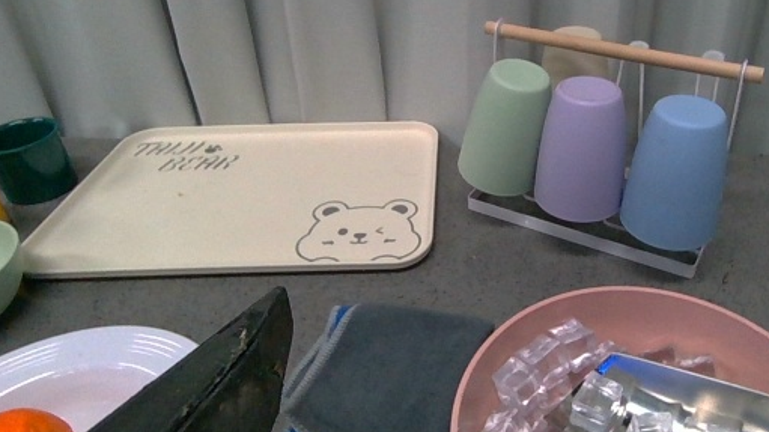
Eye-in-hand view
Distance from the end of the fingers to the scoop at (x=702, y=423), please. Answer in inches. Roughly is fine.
10

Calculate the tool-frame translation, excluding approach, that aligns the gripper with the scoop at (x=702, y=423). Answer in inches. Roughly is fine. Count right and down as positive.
[4, 8]

